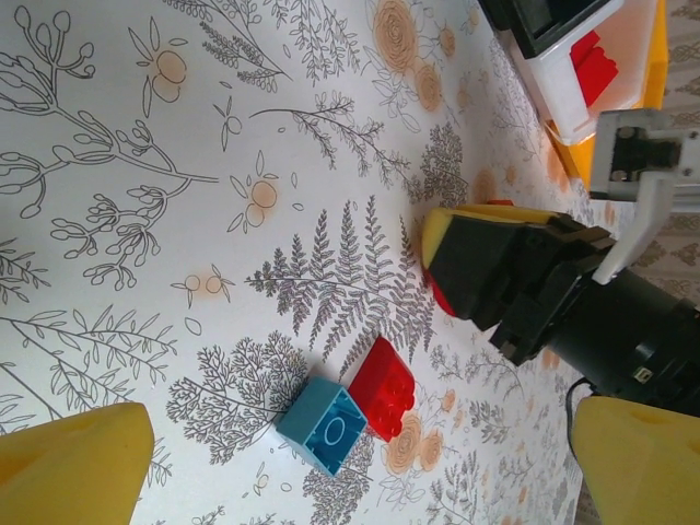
Give the depth of the spot at (294, 199) relative to the camera. I need it in m. Round it.
0.19 metres
Give the depth of the spot at (311, 130) relative to the camera. I need it in m. Round it.
0.20 metres
Give the depth of the spot at (59, 54) relative to the camera. I need it in m. Round it.
0.12 metres
Give the depth of the spot at (459, 30) relative to the camera. I need it in m. Round it.
0.29 metres
Give the depth of the spot at (478, 255) relative to the camera. I need it in m. Round it.
0.22 metres
